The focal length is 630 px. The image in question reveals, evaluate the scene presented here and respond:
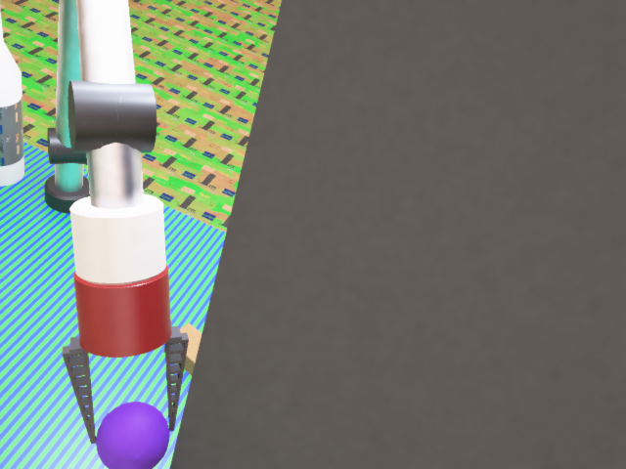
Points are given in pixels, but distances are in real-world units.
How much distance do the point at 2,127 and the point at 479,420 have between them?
92.0 centimetres

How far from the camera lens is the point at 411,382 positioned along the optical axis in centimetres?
28.0

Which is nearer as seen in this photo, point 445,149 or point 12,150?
point 445,149

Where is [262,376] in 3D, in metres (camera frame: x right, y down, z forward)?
(-0.032, 0.090, 0.399)

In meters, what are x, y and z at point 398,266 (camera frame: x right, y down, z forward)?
(0.037, 0.014, 0.272)

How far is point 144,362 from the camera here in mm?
849

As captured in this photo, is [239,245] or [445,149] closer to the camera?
[445,149]

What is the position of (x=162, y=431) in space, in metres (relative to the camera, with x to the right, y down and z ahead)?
(-0.138, 0.182, 0.580)

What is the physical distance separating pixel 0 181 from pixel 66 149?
16.0cm

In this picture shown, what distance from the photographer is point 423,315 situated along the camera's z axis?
0.871 feet

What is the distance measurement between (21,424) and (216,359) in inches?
16.56

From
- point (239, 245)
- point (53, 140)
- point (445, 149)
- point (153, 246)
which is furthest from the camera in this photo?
point (53, 140)

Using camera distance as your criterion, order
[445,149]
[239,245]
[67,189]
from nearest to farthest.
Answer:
1. [445,149]
2. [239,245]
3. [67,189]

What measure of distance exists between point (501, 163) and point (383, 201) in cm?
6.5

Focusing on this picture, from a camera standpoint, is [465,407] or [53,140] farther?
[53,140]

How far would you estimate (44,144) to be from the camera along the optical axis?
207.8cm

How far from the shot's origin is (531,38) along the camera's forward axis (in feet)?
0.65

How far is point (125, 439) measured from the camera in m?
0.56

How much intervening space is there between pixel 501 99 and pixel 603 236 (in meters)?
0.06

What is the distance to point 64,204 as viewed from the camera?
1.00 metres

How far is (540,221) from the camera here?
210 millimetres

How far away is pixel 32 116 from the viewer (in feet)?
7.12

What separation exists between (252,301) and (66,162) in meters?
0.68
